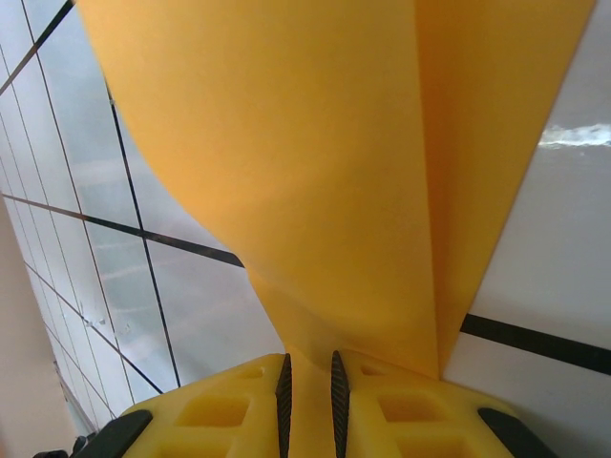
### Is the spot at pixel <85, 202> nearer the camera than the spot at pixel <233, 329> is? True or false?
False.

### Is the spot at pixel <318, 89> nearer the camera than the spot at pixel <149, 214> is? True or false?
True.

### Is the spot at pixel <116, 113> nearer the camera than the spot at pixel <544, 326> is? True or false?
False.

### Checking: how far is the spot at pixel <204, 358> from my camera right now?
15.8 centimetres.

